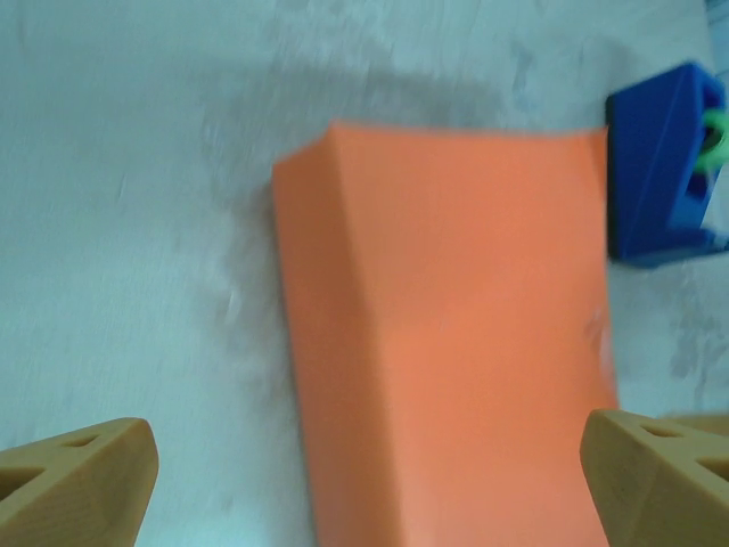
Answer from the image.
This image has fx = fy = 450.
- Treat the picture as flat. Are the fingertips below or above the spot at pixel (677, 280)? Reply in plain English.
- In the picture, the fingertips are below the spot at pixel (677, 280).
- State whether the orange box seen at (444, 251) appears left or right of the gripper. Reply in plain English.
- Right, I think.
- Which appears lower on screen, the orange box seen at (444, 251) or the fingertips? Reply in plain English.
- The fingertips are lower in the frame.
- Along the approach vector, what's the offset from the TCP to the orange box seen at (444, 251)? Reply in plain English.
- Roughly 8.9 cm ahead of the tips.
